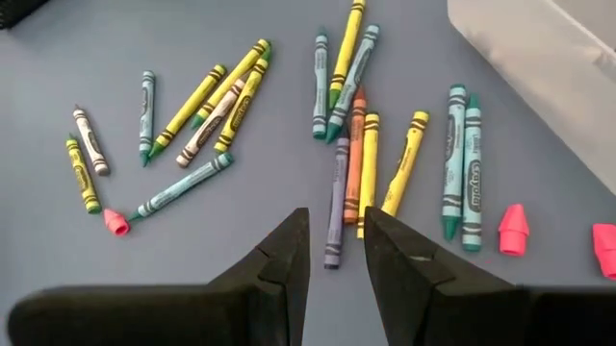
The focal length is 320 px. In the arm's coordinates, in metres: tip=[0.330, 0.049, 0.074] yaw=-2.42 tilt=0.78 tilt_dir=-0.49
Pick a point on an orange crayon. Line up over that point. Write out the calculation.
Orange crayon: pixel (353, 181)
Spot straight below the gripper: (372, 249)
Offset right in the image ≈ -0.007 m
Offset up in the image ≈ 0.038 m
Image right, in the arm's axes = (cos(yaw), sin(yaw)) = (cos(-2.42), sin(-2.42)) = (-0.751, -0.661)
Image up, in the arm's axes = (-sin(yaw), cos(yaw)) = (0.661, -0.751)
Move = offset right × image right + offset up × image up = -0.007 × (-0.751, -0.661) + 0.038 × (0.661, -0.751) = (0.030, -0.024) m
Goal = tip + move = (0.330, 0.049) + (0.030, -0.024) = (0.360, 0.025) m
Distance to move = √(0.030² + (-0.024)²) = 0.038 m
Lined up before the move (within 0.02 m)? 0.038 ≥ 0.02, so no
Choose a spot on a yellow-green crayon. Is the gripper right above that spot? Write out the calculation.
Yellow-green crayon: pixel (166, 137)
Spot straight below the gripper: (372, 249)
Offset right in the image ≈ -0.150 m
Offset up in the image ≈ 0.088 m
Image right, in the arm's axes = (cos(yaw), sin(yaw)) = (cos(-2.42), sin(-2.42)) = (-0.751, -0.661)
Image up, in the arm's axes = (-sin(yaw), cos(yaw)) = (0.661, -0.751)
Move = offset right × image right + offset up × image up = -0.150 × (-0.751, -0.661) + 0.088 × (0.661, -0.751) = (0.171, 0.033) m
Goal = tip + move = (0.330, 0.049) + (0.171, 0.033) = (0.501, 0.082) m
Distance to move = √(0.171² + 0.033²) = 0.174 m
Lined up (within 0.02 m)? 0.174 ≥ 0.02, so no
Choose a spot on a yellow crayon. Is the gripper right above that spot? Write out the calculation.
Yellow crayon: pixel (89, 193)
Spot straight below the gripper: (372, 249)
Offset right in the image ≈ -0.216 m
Offset up in the image ≈ 0.049 m
Image right, in the arm's axes = (cos(yaw), sin(yaw)) = (cos(-2.42), sin(-2.42)) = (-0.751, -0.661)
Image up, in the arm's axes = (-sin(yaw), cos(yaw)) = (0.661, -0.751)
Move = offset right × image right + offset up × image up = -0.216 × (-0.751, -0.661) + 0.049 × (0.661, -0.751) = (0.195, 0.106) m
Goal = tip + move = (0.330, 0.049) + (0.195, 0.106) = (0.525, 0.155) m
Distance to move = √(0.195² + 0.106²) = 0.222 m
Lined up (within 0.02 m)? 0.222 ≥ 0.02, so no
